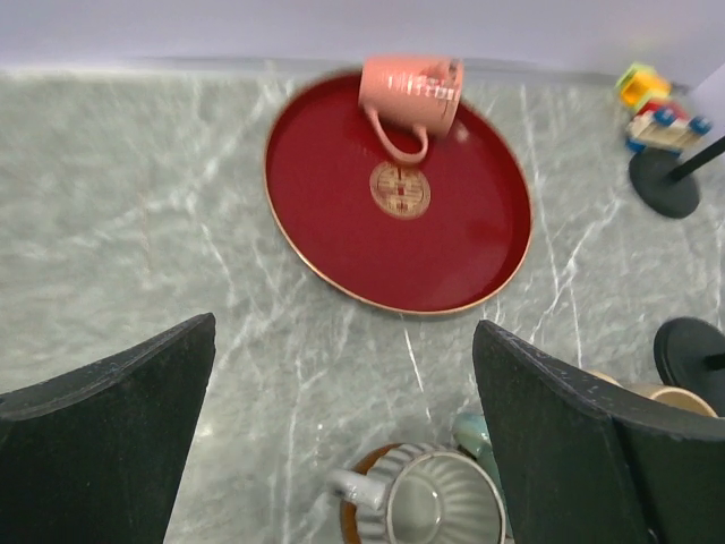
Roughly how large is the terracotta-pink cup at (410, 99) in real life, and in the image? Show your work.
Real span ≈ 10.9 cm
Edge pixels: (409, 163), (411, 57)
Apparent span = √((411 − 409)² + (163 − 57)²) = 106 px
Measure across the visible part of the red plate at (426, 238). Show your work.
Real span ≈ 29.5 cm
Edge pixels: (266, 159), (529, 237)
Apparent span = √((529 − 266)² + (237 − 159)²) = 274 px
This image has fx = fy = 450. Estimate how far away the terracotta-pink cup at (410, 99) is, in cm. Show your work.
Distance from the camera = focal length × real span ÷ apparent span = 450 × 10.9 ÷ 106 = 46.3 cm
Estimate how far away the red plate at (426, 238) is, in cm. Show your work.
Distance from the camera = focal length × real span ÷ apparent span = 450 × 29.5 ÷ 274 = 48.4 cm
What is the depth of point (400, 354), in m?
0.422
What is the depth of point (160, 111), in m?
0.450
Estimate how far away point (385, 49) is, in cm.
56.5
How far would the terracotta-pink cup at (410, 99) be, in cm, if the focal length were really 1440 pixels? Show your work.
Distance from the camera = focal length × real span ÷ apparent span = 1440 × 10.9 ÷ 106 = 148.1 cm
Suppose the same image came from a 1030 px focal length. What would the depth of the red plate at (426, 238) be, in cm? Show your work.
Distance from the camera = focal length × real span ÷ apparent span = 1030 × 29.5 ÷ 274 = 110.9 cm
